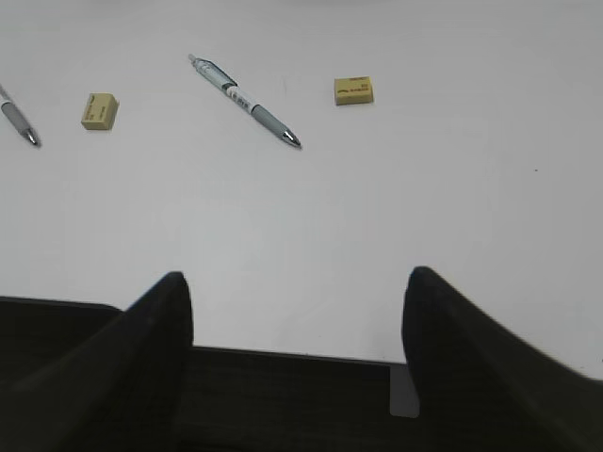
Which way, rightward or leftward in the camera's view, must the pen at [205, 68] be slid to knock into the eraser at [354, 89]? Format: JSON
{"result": "rightward"}
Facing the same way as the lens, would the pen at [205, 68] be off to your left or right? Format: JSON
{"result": "left"}
